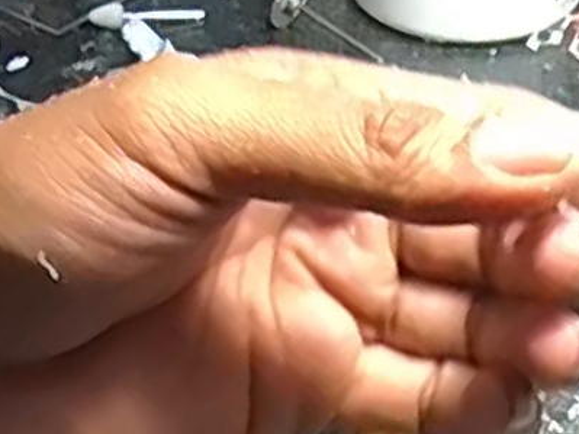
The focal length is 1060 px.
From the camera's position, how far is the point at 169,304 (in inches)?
8.03

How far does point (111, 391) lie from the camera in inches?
7.78

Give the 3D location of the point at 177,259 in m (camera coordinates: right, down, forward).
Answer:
(-0.019, 0.007, 0.182)

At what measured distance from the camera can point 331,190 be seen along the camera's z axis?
171mm

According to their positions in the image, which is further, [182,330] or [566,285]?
[182,330]

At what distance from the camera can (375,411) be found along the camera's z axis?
0.710 feet

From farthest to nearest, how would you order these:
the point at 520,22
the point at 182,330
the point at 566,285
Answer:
the point at 520,22, the point at 182,330, the point at 566,285

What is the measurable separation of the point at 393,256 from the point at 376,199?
1.84 inches

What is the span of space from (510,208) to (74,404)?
8.7 cm

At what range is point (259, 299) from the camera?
21.3 centimetres

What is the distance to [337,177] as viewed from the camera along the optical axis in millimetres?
169

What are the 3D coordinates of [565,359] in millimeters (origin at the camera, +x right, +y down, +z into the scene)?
(43, 22, 171)

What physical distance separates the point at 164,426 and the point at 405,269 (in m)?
0.058

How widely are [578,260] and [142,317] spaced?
80 millimetres

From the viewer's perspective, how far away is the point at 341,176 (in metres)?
0.169

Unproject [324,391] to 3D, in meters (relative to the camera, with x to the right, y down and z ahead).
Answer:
(0.007, 0.034, 0.212)

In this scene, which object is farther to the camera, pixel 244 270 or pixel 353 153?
pixel 244 270

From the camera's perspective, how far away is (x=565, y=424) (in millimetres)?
268

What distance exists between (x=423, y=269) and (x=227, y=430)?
2.00 inches

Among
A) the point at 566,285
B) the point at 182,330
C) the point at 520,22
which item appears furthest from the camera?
the point at 520,22

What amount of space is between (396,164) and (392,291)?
54mm

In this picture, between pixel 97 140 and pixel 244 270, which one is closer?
pixel 97 140

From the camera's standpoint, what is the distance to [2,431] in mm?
196
